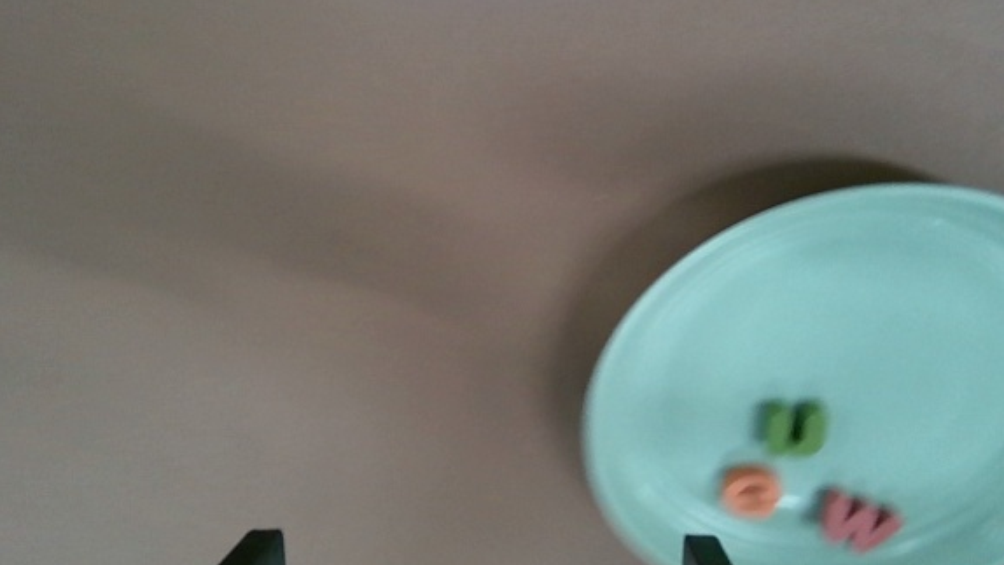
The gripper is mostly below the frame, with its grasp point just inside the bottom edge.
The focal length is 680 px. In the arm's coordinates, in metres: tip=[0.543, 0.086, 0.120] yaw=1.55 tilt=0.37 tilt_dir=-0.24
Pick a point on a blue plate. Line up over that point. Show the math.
Blue plate: pixel (924, 308)
Spot straight below the gripper: (528, 313)
Gap right in the image ≈ 0.146 m
Gap up in the image ≈ 0.012 m
Image right, in the arm's axes = (cos(yaw), sin(yaw)) = (cos(1.55), sin(1.55)) = (0.021, 1.000)
Image up, in the arm's axes = (-sin(yaw), cos(yaw)) = (-1.000, 0.021)
Move = gap right * image right + gap up * image up = 0.146 * (0.021, 1.000) + 0.012 * (-1.000, 0.021) = (-0.009, 0.146) m
New position = tip + move = (0.543, 0.086) + (-0.009, 0.146) = (0.534, 0.232) m
Length of the move = sqrt((-0.009)^2 + 0.146^2) = 0.146 m
Lined up already (within 0.02 m)? 0.146 >= 0.02, so no
